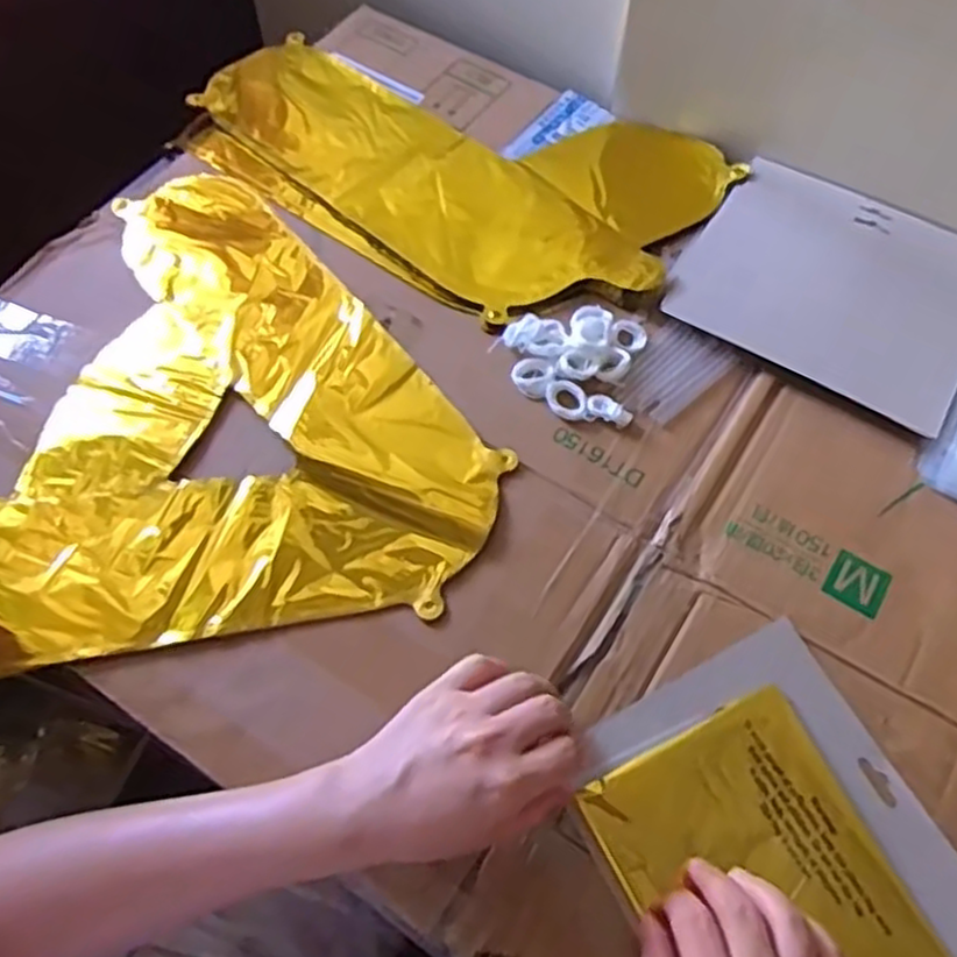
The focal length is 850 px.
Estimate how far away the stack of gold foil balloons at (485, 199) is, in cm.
65.8
